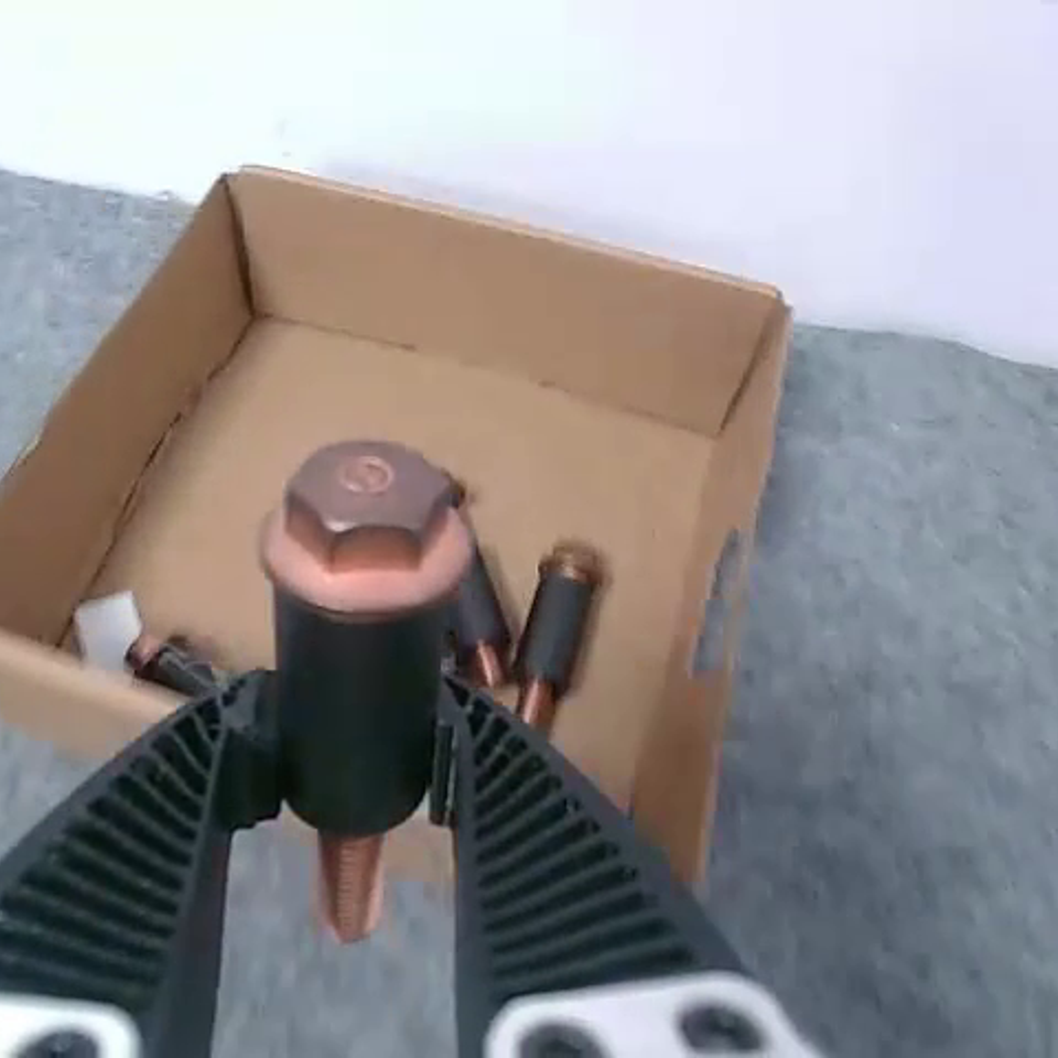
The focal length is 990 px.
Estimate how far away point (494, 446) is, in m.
0.359
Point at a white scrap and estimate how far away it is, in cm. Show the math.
Location: (106, 624)
Opposite edges: (77, 644), (141, 627)
Size in the image = sqrt((141 - 77)^2 + (644 - 627)^2) = 66 px
True size: about 2.0 cm
Distance from the camera = focal length * true size / size in the image = 990 * 2.0 / 66 = 30.0 cm
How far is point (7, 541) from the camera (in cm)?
27.4
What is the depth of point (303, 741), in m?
0.117
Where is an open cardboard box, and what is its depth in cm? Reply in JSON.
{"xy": [322, 254], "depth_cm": 35.4}
